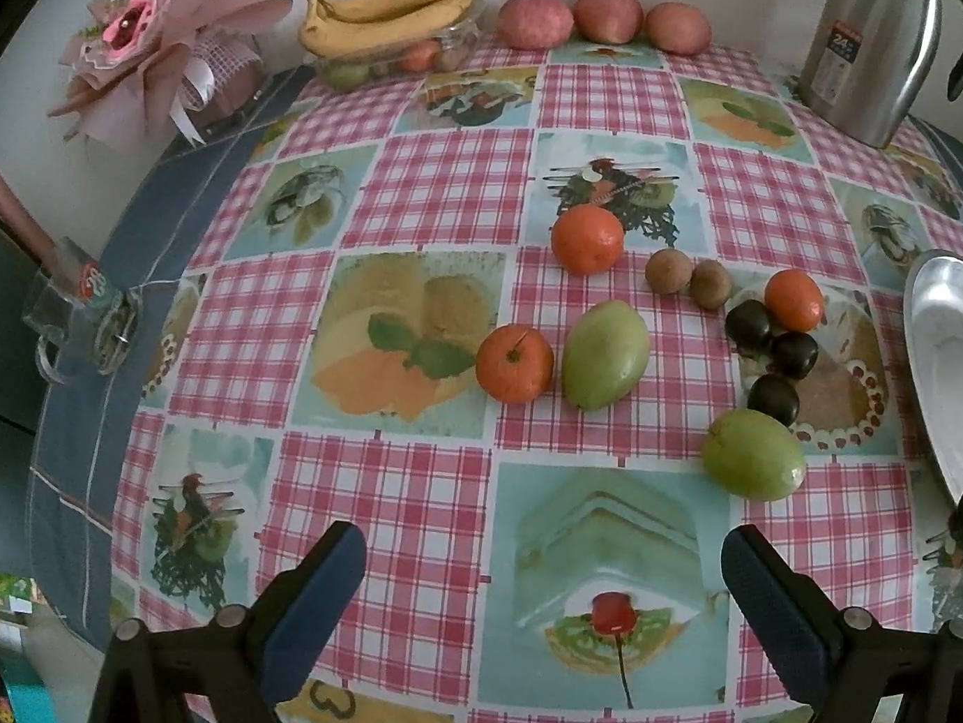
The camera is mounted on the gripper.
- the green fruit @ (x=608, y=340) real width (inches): 2
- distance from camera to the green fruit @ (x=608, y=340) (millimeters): 183
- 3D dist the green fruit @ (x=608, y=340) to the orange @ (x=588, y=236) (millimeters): 62
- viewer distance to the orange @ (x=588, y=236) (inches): 8
